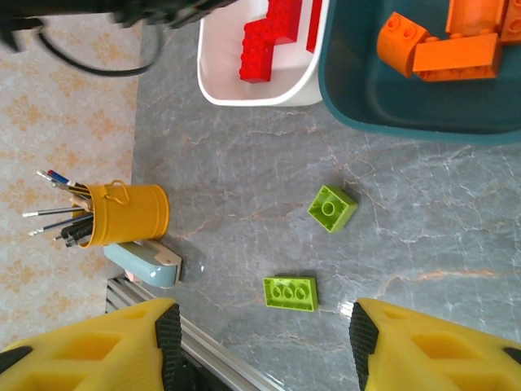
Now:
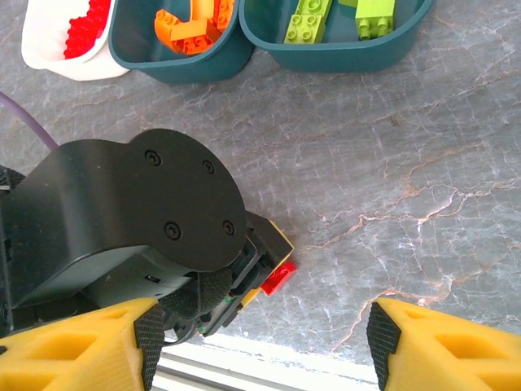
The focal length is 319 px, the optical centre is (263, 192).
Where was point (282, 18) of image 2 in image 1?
out of view
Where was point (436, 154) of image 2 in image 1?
out of view
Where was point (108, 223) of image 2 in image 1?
out of view
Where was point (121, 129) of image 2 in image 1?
[315, 177]
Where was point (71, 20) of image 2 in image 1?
[246, 26]
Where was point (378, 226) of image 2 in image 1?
out of view
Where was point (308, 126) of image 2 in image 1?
out of view
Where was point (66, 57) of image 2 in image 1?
[242, 75]
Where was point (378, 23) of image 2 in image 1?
out of view
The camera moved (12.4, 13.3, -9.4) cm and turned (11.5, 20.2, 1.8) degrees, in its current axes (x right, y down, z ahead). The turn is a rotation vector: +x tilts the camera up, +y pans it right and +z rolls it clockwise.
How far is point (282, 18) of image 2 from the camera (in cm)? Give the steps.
Same point in image 1: out of view, so can't triangulate
Depth: about 33.5 cm
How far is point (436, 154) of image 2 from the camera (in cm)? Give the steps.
Same point in image 1: out of view, so can't triangulate
Depth: about 27.0 cm
